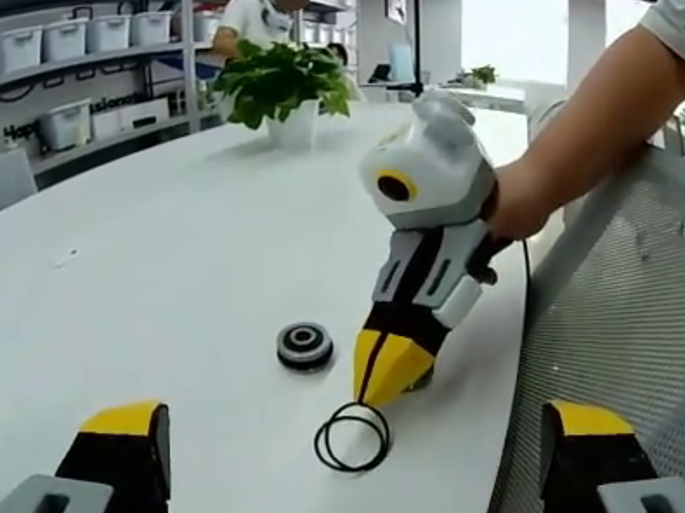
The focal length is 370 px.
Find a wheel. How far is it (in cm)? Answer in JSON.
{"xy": [304, 347], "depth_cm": 26.2}
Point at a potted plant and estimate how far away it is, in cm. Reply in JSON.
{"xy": [278, 78], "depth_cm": 82.0}
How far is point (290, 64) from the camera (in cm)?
81.2
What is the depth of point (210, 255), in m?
0.427
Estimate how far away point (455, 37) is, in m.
4.764
